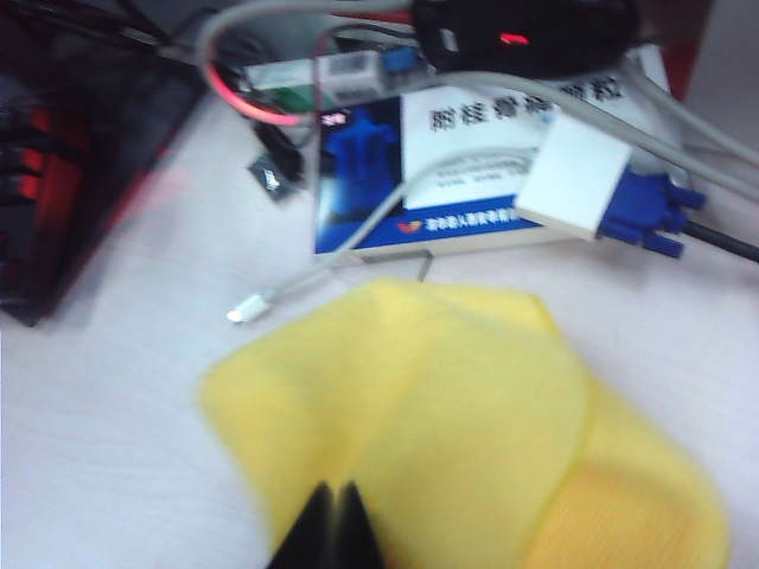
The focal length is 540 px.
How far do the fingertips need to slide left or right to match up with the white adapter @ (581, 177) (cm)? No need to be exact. Right 10 centimeters
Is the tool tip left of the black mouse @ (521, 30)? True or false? True
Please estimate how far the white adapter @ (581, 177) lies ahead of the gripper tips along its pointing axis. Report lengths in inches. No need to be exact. 7 inches
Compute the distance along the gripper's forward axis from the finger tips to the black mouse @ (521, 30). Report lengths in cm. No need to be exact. 23 centimeters
